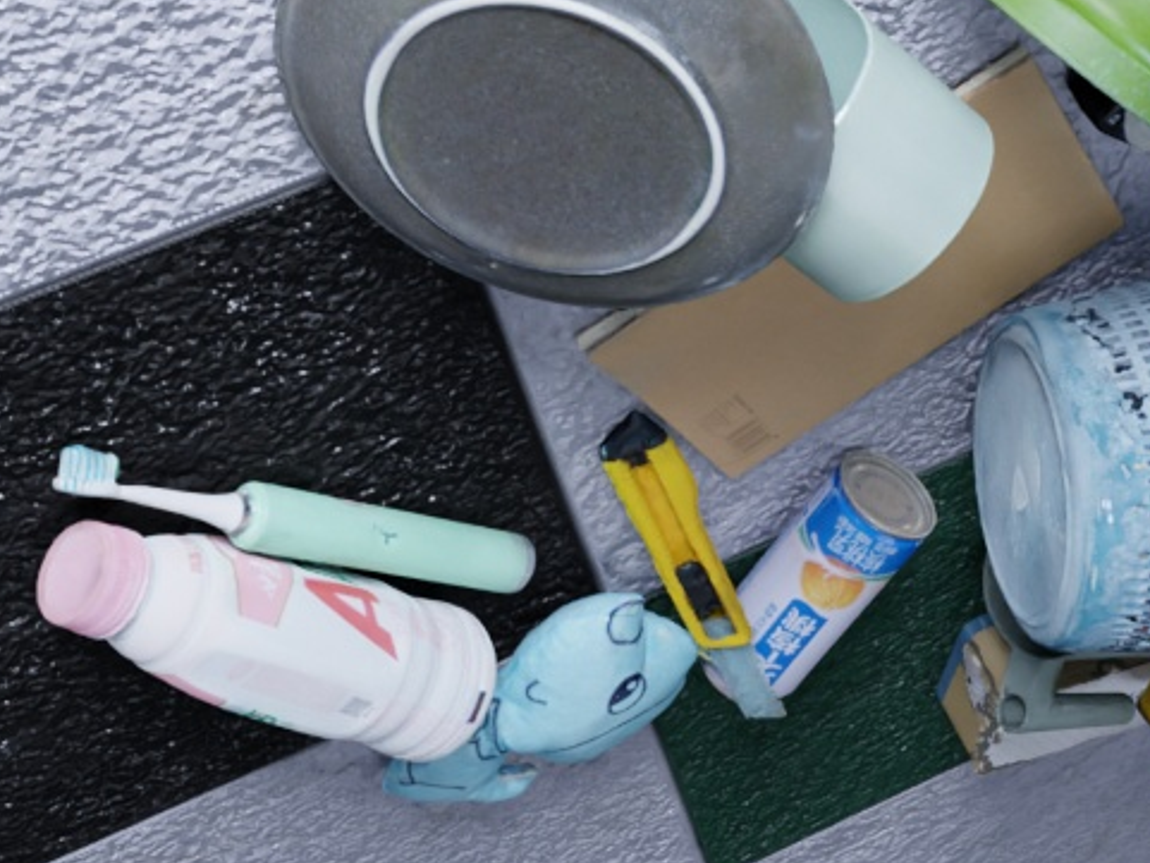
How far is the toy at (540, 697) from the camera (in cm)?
102.2
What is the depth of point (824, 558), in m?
1.012
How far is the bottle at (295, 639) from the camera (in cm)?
87.0
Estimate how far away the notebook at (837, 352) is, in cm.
91.5
